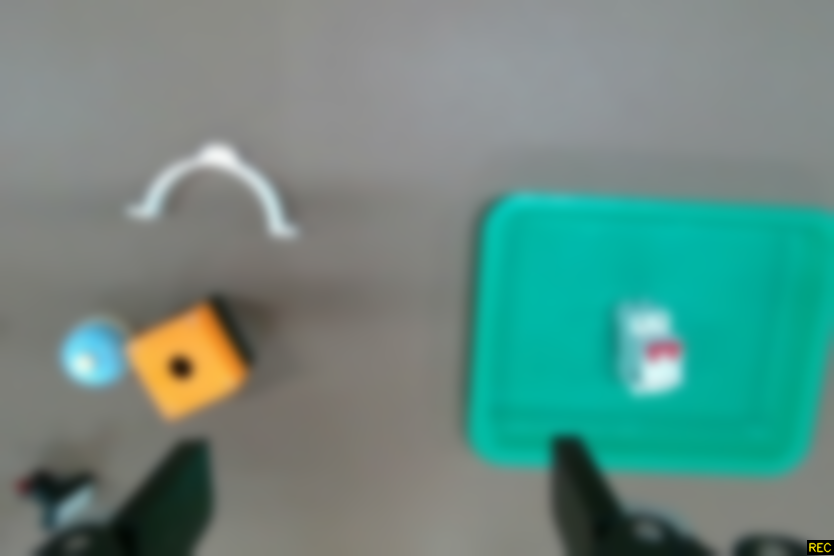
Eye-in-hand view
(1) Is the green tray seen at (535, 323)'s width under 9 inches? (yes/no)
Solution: no
